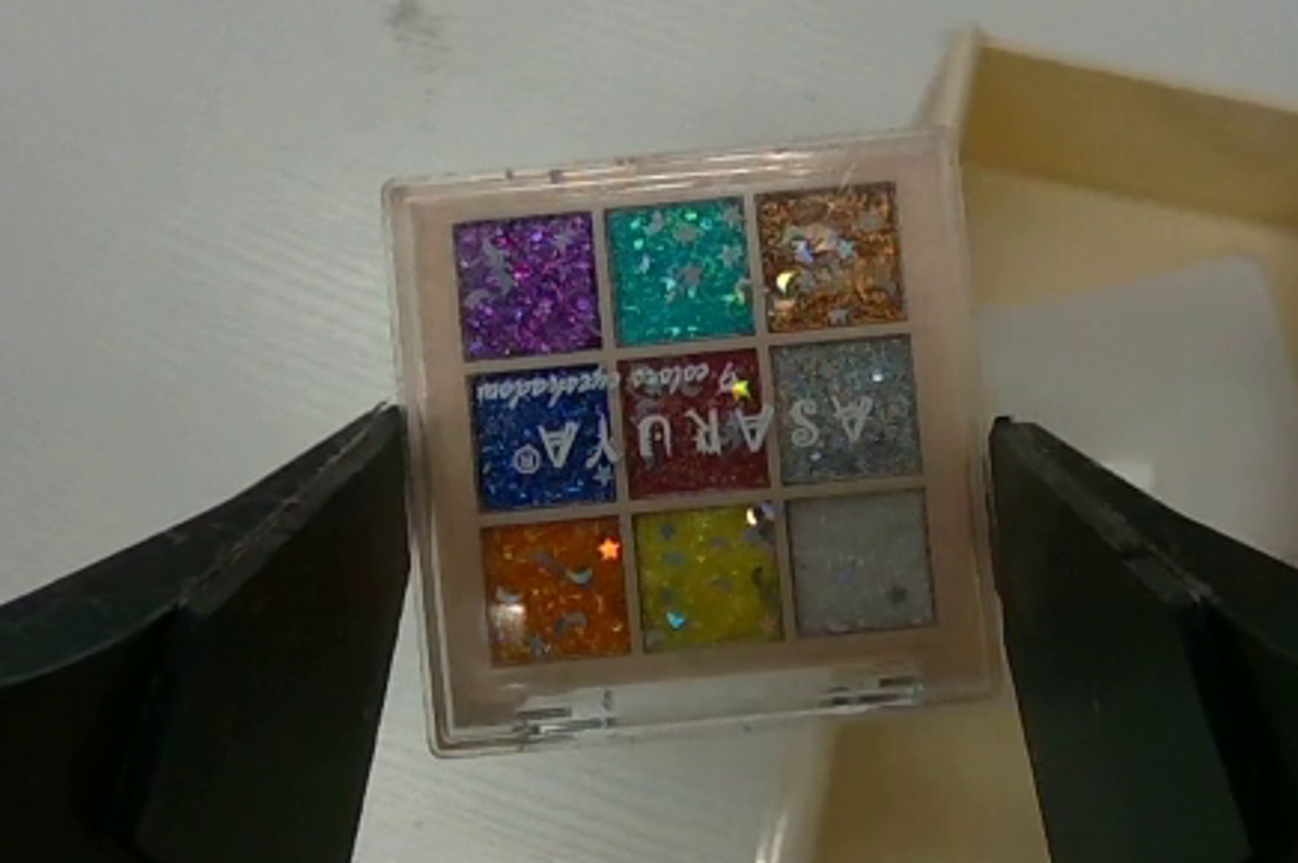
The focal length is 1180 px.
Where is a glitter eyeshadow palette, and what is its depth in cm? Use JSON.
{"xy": [698, 501], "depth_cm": 15.4}
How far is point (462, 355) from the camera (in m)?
0.153
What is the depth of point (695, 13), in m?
0.305
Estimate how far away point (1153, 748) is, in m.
0.091
